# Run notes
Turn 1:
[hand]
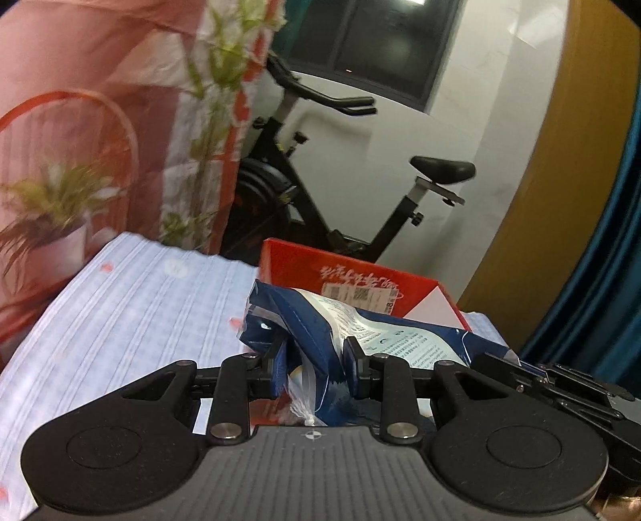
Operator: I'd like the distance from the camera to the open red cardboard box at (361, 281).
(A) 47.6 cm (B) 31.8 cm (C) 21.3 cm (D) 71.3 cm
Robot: A
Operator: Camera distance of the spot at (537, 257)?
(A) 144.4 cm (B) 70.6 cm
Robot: B
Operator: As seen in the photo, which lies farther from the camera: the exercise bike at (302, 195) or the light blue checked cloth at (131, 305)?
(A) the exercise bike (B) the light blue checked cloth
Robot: A
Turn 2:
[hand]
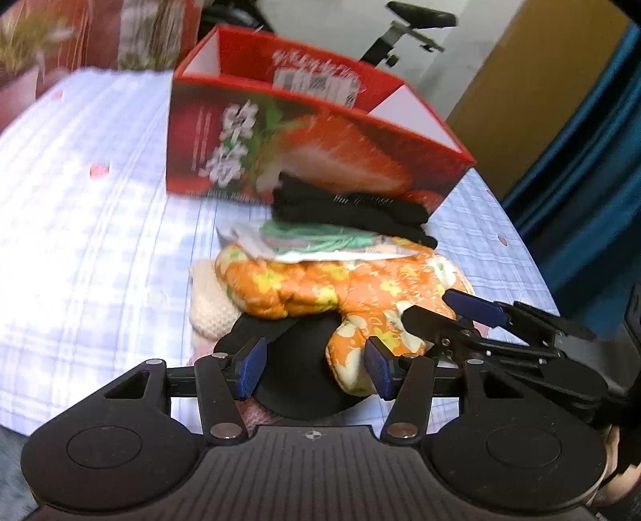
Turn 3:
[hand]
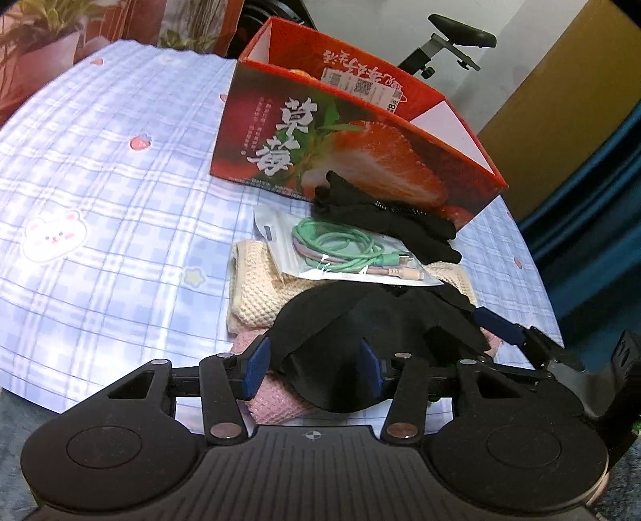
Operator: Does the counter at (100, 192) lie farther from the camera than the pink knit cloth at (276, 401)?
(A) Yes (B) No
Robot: A
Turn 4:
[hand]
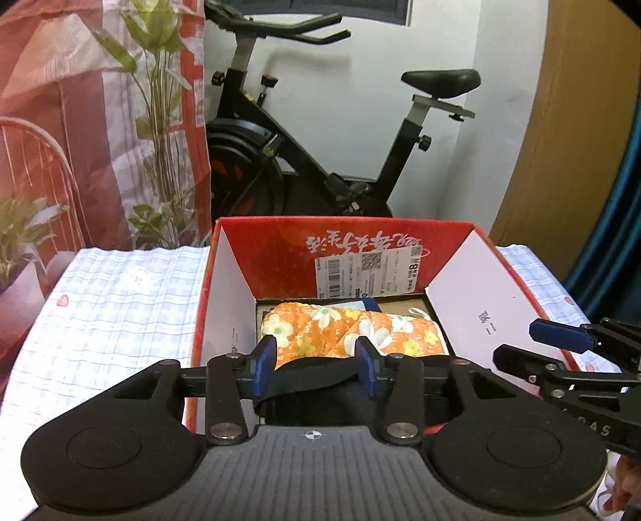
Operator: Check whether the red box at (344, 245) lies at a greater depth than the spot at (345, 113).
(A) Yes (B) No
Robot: B
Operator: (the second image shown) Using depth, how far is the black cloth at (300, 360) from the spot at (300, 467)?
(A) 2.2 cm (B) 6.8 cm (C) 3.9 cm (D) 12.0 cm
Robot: D
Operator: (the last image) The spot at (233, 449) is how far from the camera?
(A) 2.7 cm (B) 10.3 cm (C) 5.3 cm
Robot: C
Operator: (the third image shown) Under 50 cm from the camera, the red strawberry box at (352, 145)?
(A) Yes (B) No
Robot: A
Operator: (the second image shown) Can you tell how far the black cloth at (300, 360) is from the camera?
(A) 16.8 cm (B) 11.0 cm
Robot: A
